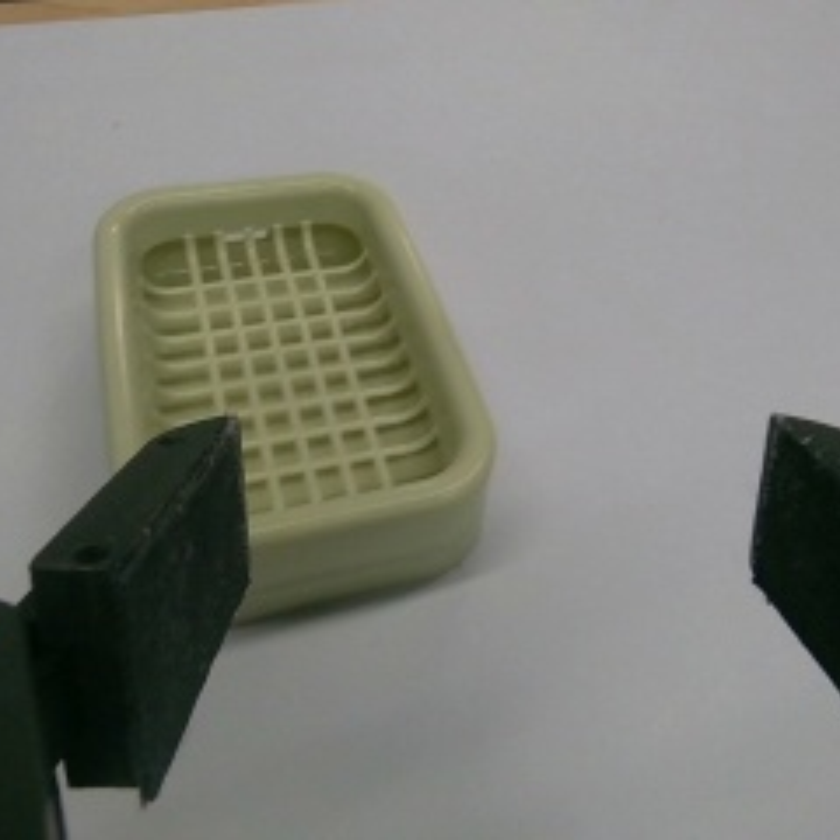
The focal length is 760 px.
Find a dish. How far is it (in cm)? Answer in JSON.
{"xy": [292, 376], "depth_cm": 20.0}
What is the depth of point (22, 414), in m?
0.205
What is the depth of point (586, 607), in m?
0.185
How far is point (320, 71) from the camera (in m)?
0.331
